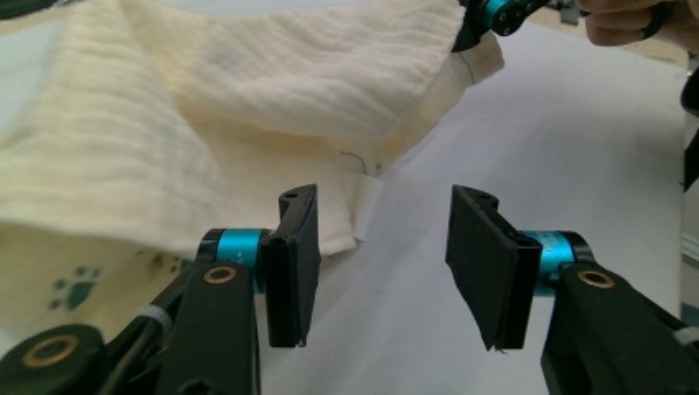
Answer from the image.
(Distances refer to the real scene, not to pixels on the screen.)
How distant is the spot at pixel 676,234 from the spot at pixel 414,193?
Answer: approximately 15.0 cm
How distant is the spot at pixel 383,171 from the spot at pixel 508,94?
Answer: approximately 14.3 cm
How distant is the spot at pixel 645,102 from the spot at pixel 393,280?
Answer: approximately 27.9 cm
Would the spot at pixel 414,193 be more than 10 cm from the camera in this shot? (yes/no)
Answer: yes
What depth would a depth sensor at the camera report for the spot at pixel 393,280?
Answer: approximately 17.1 cm
